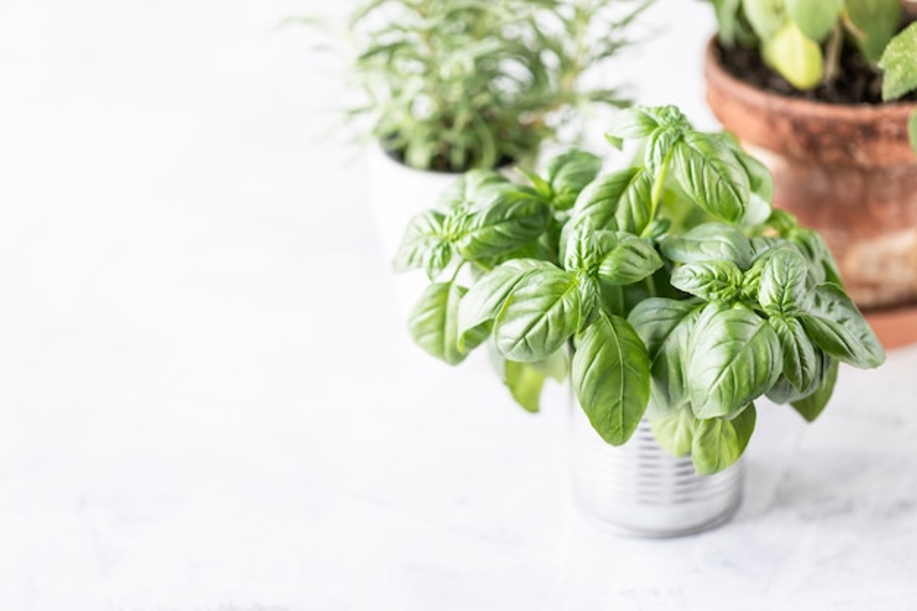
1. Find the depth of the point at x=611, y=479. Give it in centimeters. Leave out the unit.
91.1
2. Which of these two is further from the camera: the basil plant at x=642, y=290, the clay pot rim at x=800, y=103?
clay pot rim
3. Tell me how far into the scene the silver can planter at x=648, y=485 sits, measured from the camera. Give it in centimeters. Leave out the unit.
90.4
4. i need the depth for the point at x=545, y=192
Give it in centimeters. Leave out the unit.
88.7
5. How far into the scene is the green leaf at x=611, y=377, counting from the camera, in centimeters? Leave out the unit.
81.0
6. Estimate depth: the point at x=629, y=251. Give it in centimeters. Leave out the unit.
81.5
